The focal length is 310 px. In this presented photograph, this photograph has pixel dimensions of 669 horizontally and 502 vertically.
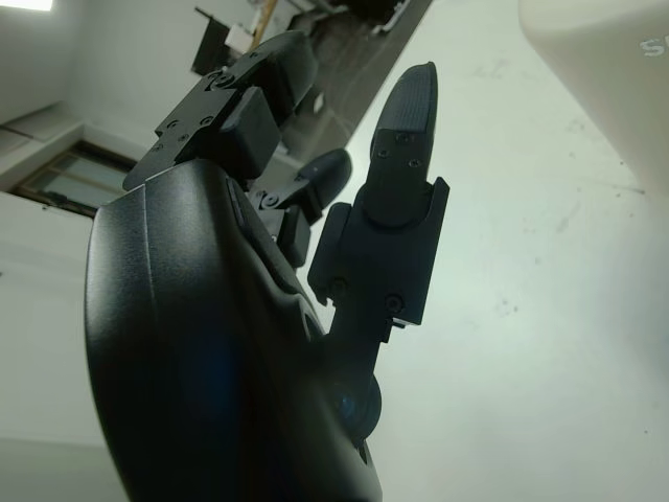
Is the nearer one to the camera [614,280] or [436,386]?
[614,280]

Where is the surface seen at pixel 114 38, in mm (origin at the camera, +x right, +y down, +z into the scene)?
(-1963, -1894, 2837)

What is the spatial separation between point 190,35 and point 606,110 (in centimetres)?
353.3

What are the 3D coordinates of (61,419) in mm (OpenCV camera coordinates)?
(-1066, 713, 1221)

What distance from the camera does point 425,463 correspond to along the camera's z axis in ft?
0.746

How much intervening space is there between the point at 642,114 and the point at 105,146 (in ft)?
14.435

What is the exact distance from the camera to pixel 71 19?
8.728 ft

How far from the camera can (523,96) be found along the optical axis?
23.2 centimetres

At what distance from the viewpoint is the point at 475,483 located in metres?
0.196

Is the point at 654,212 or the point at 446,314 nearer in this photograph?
the point at 654,212

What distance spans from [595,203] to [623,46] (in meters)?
0.132

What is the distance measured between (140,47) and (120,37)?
0.608ft

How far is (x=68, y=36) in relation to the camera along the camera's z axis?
2755mm

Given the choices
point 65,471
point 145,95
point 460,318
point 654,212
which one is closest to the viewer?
point 654,212

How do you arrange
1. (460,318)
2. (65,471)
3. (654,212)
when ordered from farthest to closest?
(65,471) > (460,318) > (654,212)

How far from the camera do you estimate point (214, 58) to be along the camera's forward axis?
221.0cm

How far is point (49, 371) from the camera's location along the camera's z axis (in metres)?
1.360

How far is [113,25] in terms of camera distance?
276.5cm

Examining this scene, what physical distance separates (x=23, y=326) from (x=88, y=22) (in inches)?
110.74

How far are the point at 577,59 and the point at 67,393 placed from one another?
186.1 centimetres

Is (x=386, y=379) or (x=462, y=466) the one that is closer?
(x=462, y=466)

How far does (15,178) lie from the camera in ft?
8.666

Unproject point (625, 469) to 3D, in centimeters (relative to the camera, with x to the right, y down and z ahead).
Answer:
(14.3, 10.8, 14.1)
